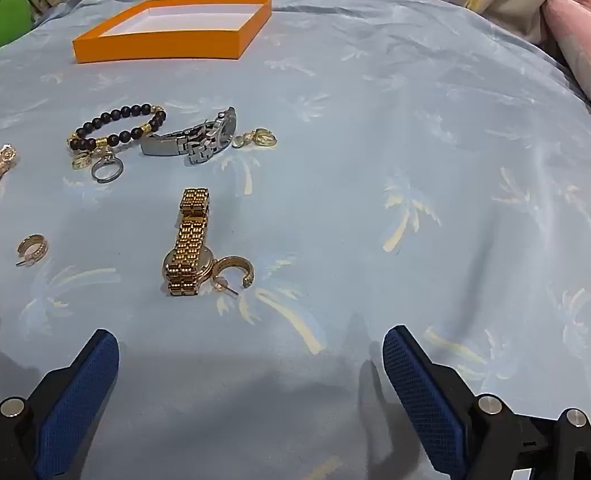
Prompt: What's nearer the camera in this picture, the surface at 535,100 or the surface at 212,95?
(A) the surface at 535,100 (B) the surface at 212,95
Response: B

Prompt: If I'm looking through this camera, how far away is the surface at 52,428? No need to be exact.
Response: 0.06m

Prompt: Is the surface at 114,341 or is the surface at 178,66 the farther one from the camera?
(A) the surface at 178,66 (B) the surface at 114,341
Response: A

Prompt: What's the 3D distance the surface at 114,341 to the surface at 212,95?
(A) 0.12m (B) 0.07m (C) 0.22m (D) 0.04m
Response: C

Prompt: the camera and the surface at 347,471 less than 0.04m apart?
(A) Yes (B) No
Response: B

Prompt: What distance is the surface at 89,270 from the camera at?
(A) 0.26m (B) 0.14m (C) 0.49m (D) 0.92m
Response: B

